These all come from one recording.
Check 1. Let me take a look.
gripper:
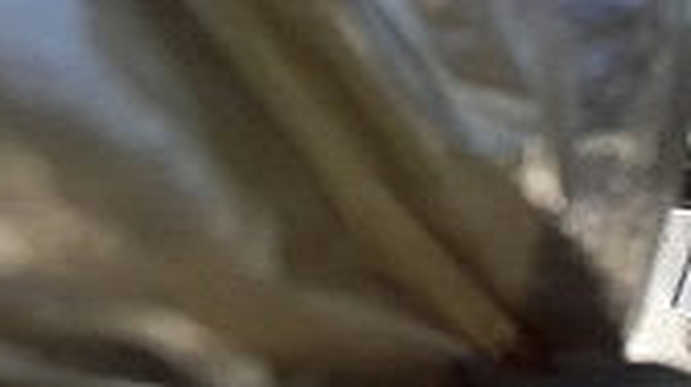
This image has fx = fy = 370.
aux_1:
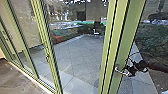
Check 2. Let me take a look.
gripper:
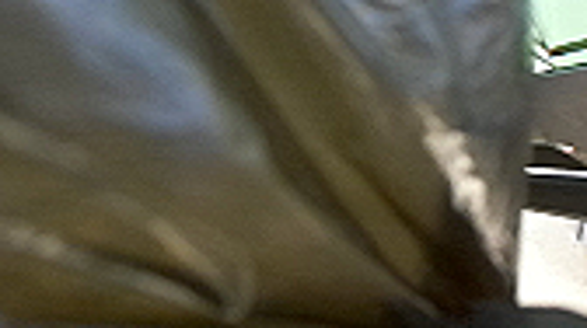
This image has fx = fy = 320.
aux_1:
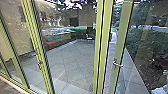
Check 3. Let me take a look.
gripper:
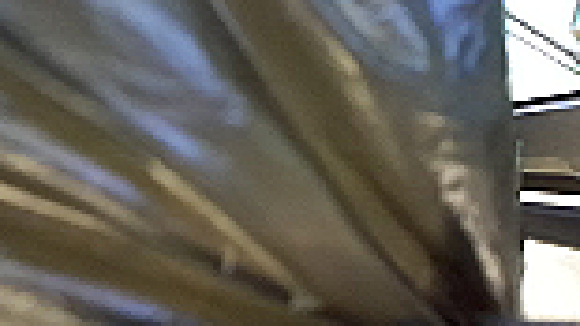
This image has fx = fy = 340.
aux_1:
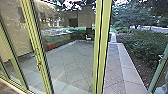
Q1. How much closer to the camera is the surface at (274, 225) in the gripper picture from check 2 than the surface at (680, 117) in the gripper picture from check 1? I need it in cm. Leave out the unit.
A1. 6.2

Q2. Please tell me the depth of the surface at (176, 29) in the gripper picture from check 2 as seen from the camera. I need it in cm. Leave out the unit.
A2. 10.0

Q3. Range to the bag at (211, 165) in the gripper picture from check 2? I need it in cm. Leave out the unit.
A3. 10.0

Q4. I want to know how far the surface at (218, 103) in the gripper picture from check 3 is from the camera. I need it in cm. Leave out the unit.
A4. 8.3

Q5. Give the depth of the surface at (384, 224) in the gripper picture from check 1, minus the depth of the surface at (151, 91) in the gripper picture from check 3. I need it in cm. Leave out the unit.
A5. 3.3

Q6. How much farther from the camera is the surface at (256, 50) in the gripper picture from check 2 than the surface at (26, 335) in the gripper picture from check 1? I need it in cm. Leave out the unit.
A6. 2.4

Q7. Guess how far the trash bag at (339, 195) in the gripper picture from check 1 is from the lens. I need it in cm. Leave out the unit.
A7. 10.9

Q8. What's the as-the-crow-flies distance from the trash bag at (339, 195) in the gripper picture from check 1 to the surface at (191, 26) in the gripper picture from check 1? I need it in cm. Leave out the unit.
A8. 5.8

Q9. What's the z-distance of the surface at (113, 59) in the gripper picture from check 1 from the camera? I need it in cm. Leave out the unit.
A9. 8.8

